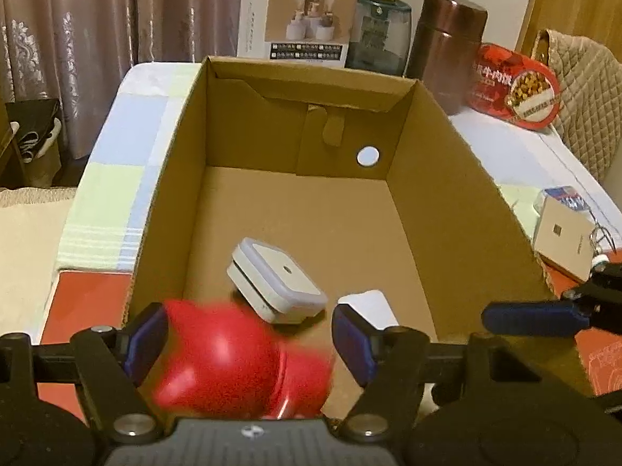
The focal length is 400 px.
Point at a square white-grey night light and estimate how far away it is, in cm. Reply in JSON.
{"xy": [276, 284], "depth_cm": 25.7}
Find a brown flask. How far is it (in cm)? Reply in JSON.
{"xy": [449, 49], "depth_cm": 53.1}
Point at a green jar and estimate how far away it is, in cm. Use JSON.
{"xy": [382, 28], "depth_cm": 52.4}
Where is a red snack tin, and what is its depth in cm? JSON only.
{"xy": [516, 87], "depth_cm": 58.0}
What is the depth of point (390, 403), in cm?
6.6
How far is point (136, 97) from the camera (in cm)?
55.3
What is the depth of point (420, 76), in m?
0.586
